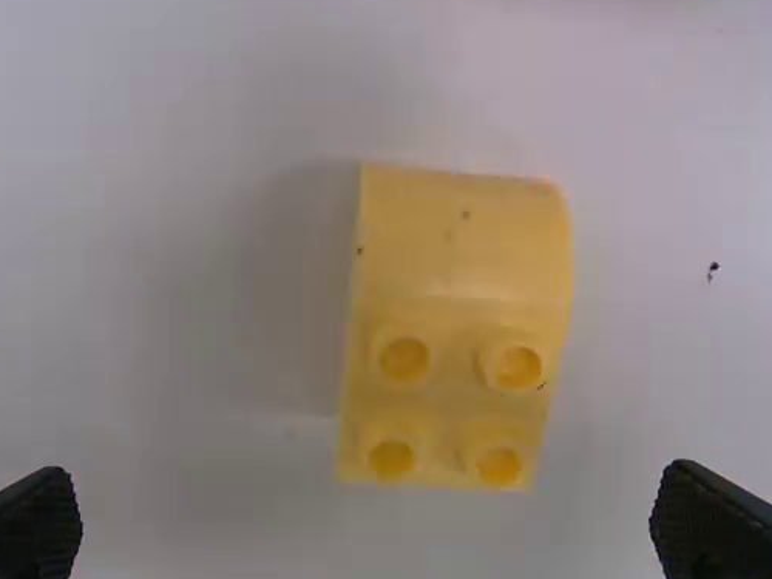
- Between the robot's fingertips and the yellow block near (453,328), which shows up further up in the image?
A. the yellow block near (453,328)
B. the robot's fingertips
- A. the yellow block near (453,328)
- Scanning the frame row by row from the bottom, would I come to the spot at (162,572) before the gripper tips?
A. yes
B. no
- A. yes
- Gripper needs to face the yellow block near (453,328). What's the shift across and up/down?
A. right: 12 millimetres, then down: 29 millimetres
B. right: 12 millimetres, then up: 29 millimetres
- B. right: 12 millimetres, then up: 29 millimetres
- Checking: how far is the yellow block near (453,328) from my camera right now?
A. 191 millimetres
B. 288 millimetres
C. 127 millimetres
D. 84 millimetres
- D. 84 millimetres
